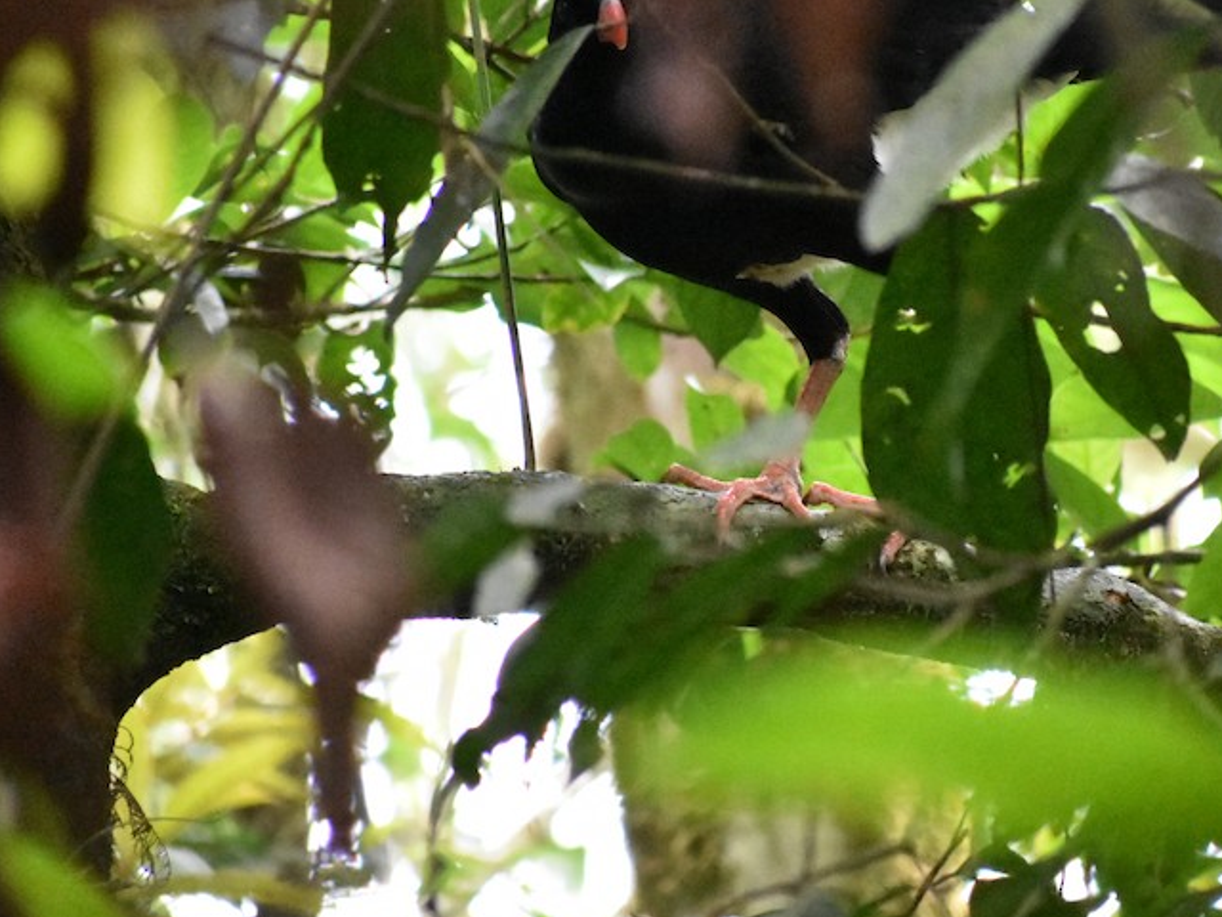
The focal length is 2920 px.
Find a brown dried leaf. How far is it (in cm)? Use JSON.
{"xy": [312, 551], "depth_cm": 85.6}
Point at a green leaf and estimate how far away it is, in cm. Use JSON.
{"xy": [976, 753], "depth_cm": 78.2}
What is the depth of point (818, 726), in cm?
78.2
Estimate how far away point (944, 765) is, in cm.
78.1
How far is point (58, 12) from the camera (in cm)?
82.8
